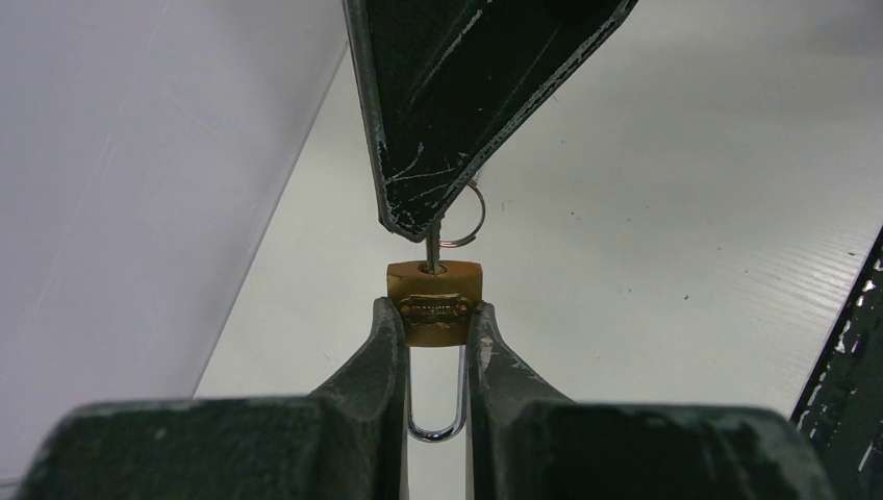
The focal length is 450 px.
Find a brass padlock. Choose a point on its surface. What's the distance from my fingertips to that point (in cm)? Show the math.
Where the fingertips would meet: at (442, 307), depth ~ 14.9 cm
Brass padlock: at (436, 299), depth ~ 13.6 cm
Ahead = object depth - fingertip depth = 13.6 - 14.9 = -1.3 cm
Right of the fingertips ~ -0.2 cm
Down from the fingertips ~ -0.4 cm
Distance = sqrt(ahead**2 + right**2 + down**2) = sqrt((-1.3)**2 + (-0.2)**2 + (-0.4)**2) = 1.4 cm
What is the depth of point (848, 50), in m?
0.367
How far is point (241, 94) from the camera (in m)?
0.664
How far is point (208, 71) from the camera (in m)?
0.622
